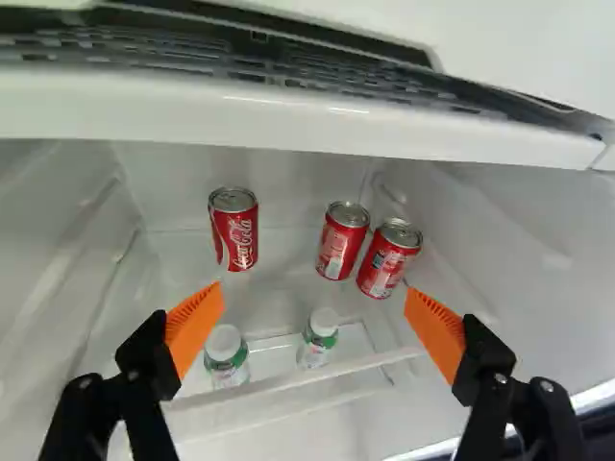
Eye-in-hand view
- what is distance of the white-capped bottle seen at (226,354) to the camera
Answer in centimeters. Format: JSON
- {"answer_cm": 27.1}
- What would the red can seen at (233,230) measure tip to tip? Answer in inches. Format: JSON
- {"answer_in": 4.3}
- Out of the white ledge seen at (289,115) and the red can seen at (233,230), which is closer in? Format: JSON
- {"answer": "white ledge"}
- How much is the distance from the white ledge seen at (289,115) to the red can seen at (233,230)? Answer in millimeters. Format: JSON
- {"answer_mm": 224}
